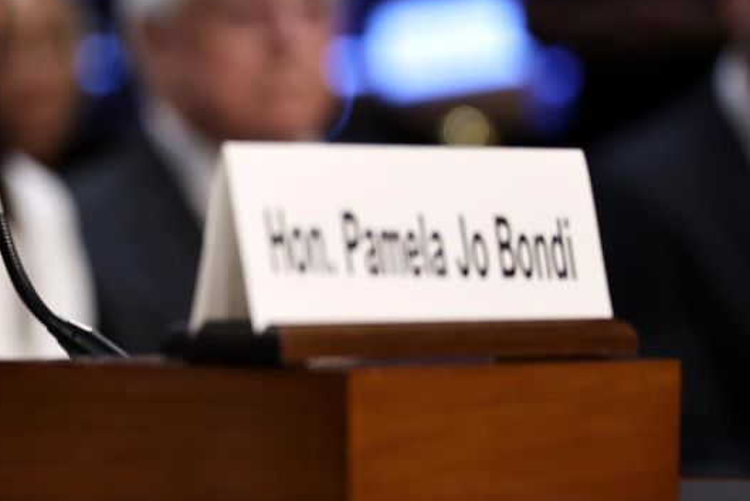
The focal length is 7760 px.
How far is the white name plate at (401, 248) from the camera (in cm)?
360.0
